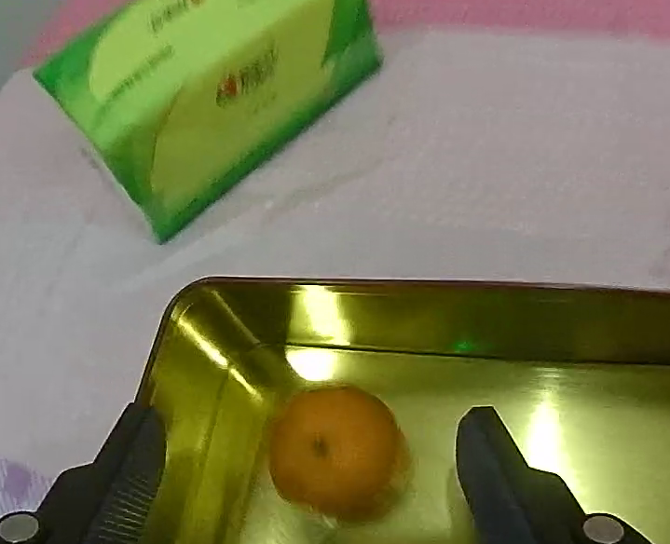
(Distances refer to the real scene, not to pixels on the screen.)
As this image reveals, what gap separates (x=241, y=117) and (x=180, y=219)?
0.049 meters

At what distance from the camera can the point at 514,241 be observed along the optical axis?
0.196 m

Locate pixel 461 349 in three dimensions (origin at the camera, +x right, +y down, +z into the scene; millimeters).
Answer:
(38, 23, 169)

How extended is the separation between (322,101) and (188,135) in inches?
2.60

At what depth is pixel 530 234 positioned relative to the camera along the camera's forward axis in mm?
196

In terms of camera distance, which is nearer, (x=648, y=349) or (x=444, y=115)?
(x=648, y=349)

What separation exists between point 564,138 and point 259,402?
0.154m

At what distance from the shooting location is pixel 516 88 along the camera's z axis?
0.233m

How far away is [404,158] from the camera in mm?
227

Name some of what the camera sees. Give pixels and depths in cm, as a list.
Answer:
- gold tin box (631, 319): 13.4 cm
- green tissue pack (211, 87): 20.5 cm
- orange mandarin (335, 452): 14.4 cm

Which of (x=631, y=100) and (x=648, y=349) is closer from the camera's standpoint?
(x=648, y=349)

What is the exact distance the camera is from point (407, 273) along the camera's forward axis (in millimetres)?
200

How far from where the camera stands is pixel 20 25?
0.520 m

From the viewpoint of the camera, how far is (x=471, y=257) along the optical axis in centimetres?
19.7

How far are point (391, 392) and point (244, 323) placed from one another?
0.166 feet

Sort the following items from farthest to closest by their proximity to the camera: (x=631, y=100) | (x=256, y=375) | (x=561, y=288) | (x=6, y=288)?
(x=6, y=288), (x=631, y=100), (x=256, y=375), (x=561, y=288)

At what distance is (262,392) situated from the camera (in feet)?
0.611

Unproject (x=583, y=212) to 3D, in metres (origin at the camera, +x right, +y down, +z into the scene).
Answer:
(0.091, -0.021, 0.195)
